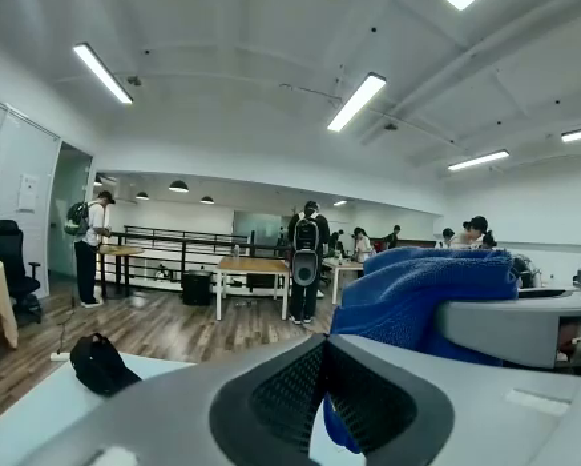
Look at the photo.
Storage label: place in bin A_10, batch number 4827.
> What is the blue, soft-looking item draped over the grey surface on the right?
It appears to be a blue towel or a similar piece of cloth.
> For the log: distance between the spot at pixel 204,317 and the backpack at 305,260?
around 157cm
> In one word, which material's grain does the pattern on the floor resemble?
Wood
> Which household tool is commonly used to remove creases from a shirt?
A clothes iron
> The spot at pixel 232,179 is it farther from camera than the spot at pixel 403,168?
no
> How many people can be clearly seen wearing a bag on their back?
Two people
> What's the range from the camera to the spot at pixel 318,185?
around 386cm
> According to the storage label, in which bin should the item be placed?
The item should be placed in bin A_10.
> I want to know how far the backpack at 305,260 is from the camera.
around 266cm
